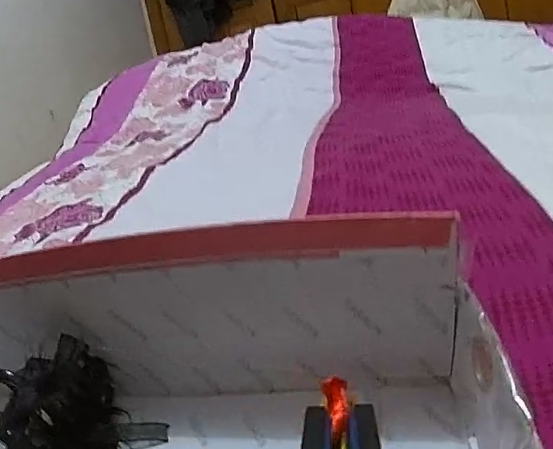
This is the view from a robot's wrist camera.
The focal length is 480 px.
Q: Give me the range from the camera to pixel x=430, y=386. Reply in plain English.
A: Along the camera's viewing axis, pixel x=430, y=386 is 18.6 cm out.
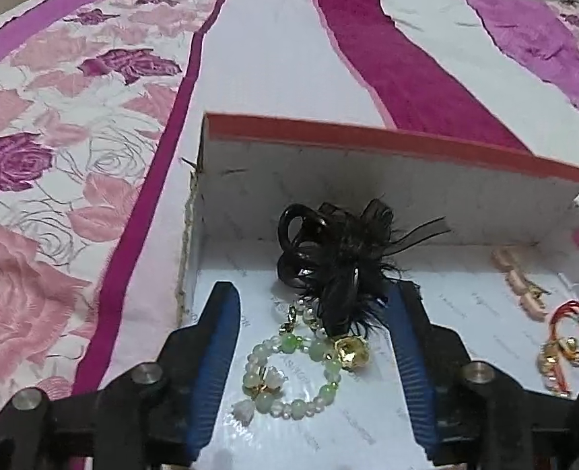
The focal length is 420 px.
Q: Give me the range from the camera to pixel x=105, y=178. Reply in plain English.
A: Along the camera's viewing axis, pixel x=105, y=178 is 26.5 cm out.
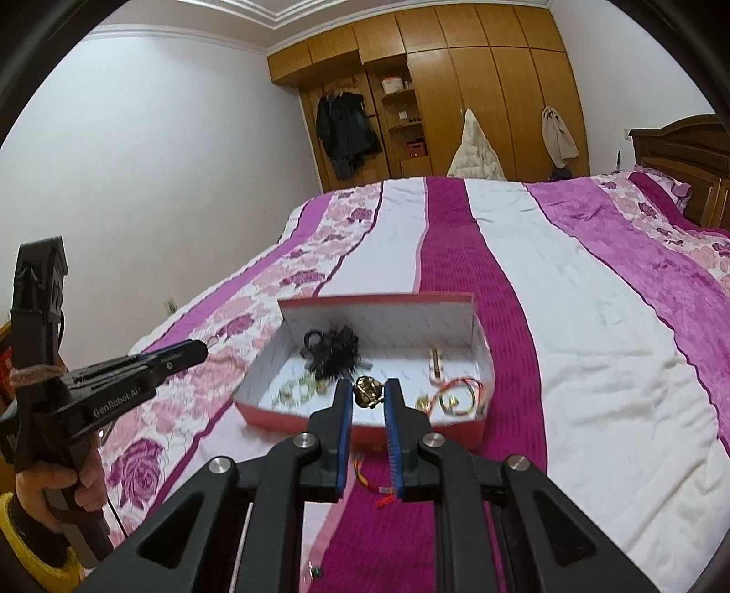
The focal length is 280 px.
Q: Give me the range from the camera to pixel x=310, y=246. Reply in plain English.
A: Along the camera's viewing axis, pixel x=310, y=246 is 93.3 cm out.
